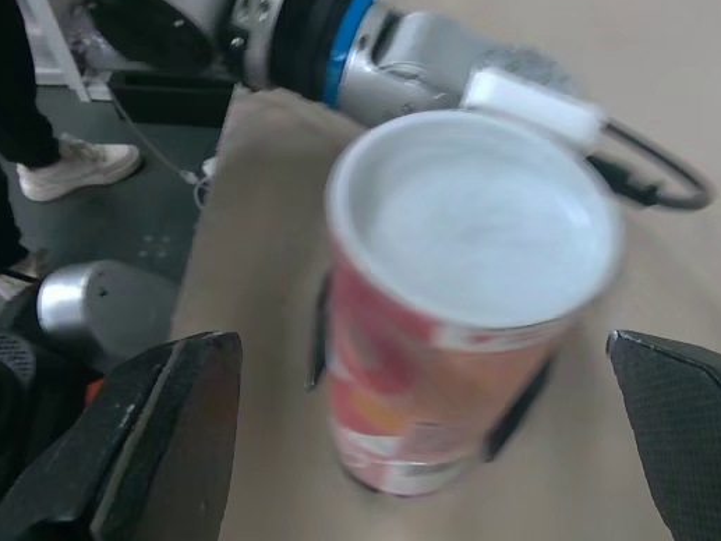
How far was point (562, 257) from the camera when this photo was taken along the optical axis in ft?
0.418

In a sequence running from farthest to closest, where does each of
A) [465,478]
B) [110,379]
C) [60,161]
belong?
[60,161] → [465,478] → [110,379]

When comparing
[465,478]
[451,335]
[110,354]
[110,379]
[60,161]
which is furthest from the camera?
[60,161]

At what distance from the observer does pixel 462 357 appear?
0.125 metres

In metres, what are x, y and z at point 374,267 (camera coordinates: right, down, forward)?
(0.003, -0.001, 0.120)

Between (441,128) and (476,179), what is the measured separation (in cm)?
1.6

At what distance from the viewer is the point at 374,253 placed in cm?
12.5

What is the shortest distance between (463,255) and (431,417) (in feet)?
0.166

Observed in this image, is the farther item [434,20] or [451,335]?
[434,20]

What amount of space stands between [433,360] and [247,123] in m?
0.278

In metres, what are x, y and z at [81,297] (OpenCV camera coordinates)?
(-0.194, 0.019, 0.382)

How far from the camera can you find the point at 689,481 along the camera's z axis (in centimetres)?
7.5

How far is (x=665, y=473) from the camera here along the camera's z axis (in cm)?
8.2

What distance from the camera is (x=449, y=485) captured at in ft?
0.760

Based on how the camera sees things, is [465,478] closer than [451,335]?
No

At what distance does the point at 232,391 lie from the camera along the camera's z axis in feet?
0.312

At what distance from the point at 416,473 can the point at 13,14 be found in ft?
3.523

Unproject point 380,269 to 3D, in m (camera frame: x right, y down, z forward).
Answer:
(0.004, 0.000, 0.121)

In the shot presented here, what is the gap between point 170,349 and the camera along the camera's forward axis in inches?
3.19

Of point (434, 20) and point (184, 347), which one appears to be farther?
point (434, 20)

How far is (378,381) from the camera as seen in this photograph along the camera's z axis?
0.146 m

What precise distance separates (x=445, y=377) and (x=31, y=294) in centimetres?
40.3

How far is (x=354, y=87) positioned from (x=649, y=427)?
0.734 feet
